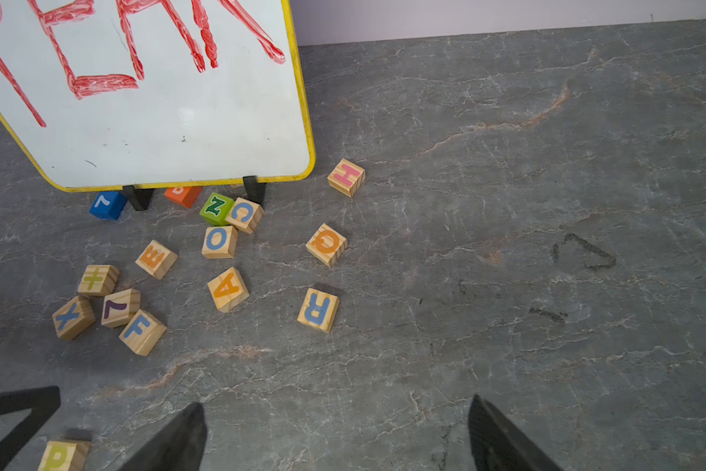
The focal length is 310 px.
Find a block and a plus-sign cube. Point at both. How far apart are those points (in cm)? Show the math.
Block: at (63, 461), depth ≈ 25.4 cm
Plus-sign cube: at (99, 276), depth ≈ 32.5 cm
Gap in the image plane ≈ 14.0 cm
Depth gap = 32.5 - 25.4 = 7.1 cm
Straight-line distance = √(gap in the image plane² + depth gap²) = √(14.0² + 7.1²) = 15.7 cm
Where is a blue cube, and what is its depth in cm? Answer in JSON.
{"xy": [108, 204], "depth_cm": 36.2}
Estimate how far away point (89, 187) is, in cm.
37.1
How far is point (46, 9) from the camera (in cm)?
25.9
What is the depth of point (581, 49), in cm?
36.9
